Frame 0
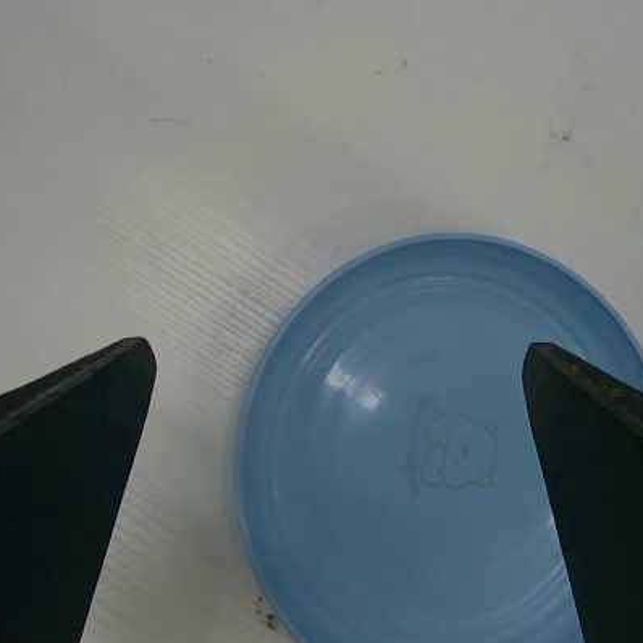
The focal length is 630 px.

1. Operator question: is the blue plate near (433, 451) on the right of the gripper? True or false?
true
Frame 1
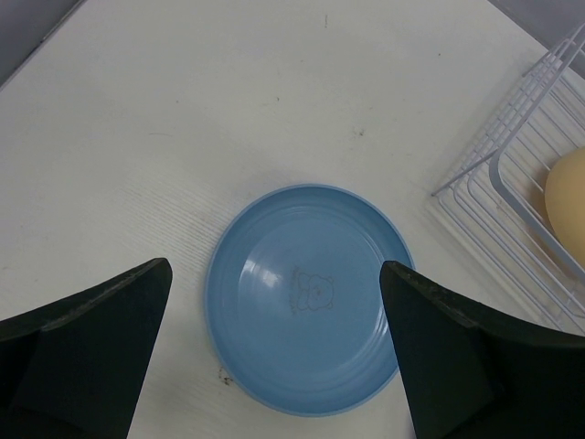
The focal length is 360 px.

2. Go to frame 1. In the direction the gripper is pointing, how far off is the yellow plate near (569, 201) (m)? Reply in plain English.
About 0.175m.
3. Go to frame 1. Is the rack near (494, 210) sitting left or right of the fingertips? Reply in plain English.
right
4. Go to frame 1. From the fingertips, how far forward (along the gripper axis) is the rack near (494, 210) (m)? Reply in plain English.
0.192m along the approach axis.
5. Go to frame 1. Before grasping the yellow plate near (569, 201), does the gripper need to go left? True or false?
false
